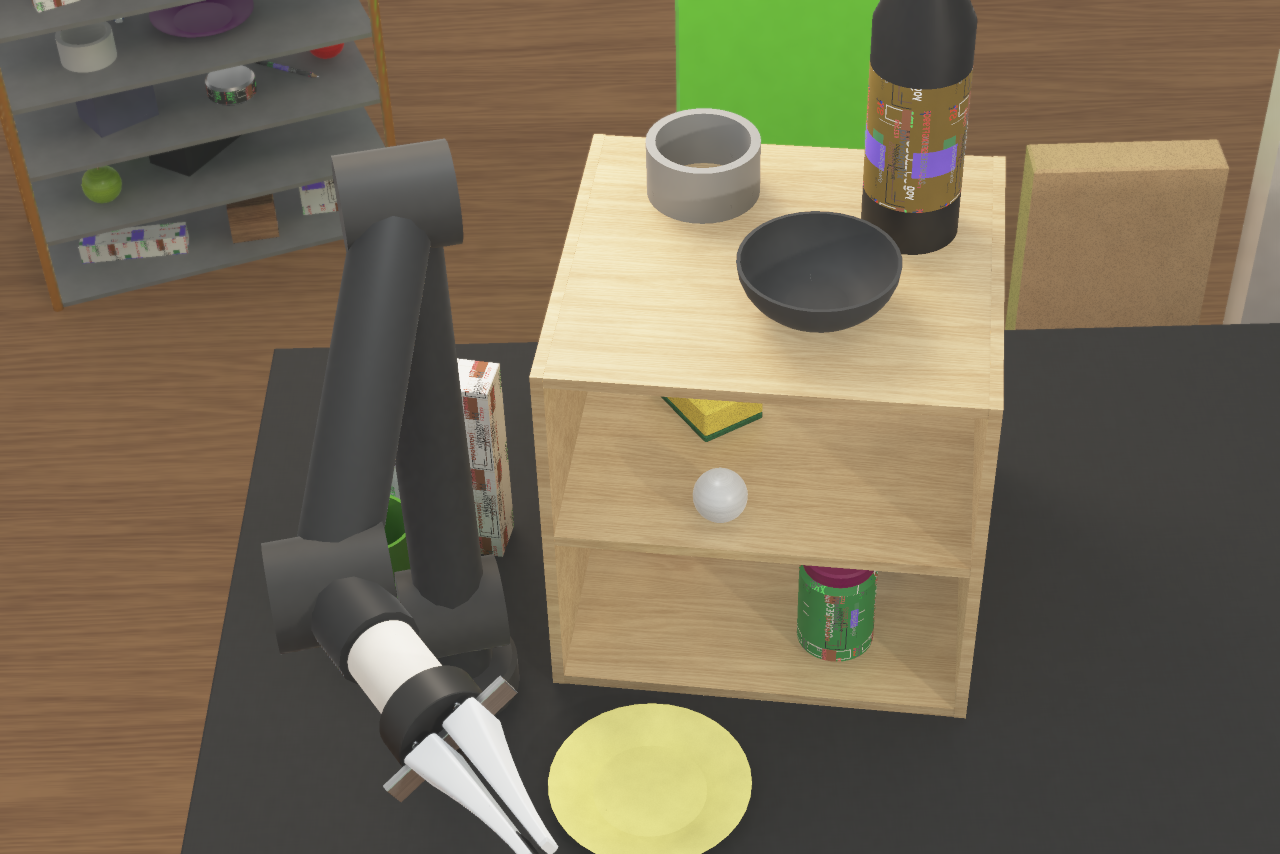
What's farther from the viewpoint: the point at (1279, 8) or the jar at (836, 611)? Return JSON. -> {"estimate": "point at (1279, 8)"}
Where along the depth axis is the ball at (720, 495), counting from the camera, in meters? A rough figure will do. Return JSON. -> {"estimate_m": 1.6}
From this vantage point, how far off is the bowl at (819, 270), in meters? A rough figure will do. Return JSON. -> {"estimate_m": 1.6}
How far is the plate at (649, 782) from where the picture was taken, in meters? A rough figure will do. Return JSON. -> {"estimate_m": 1.7}
Is the point at (834, 152) less than 2.4 metres away from where the picture was taken? Return JSON. -> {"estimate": true}
